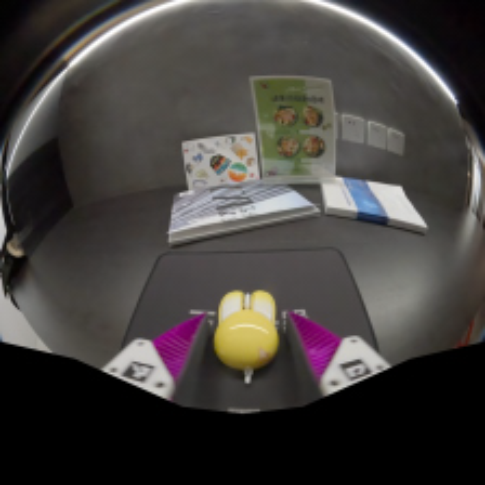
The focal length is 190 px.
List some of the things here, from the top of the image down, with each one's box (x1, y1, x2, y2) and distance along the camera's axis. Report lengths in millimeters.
1. green sign: [251, 76, 336, 184]; 387 mm
2. white wall socket: [342, 115, 366, 143]; 437 mm
3. white wall socket: [368, 121, 388, 149]; 424 mm
4. white patterned card: [182, 134, 260, 191]; 506 mm
5. white and blue book: [323, 178, 429, 234]; 370 mm
6. striped book: [169, 182, 320, 245]; 389 mm
7. black mouse pad: [123, 249, 377, 411]; 234 mm
8. yellow computer mouse: [214, 290, 279, 381]; 142 mm

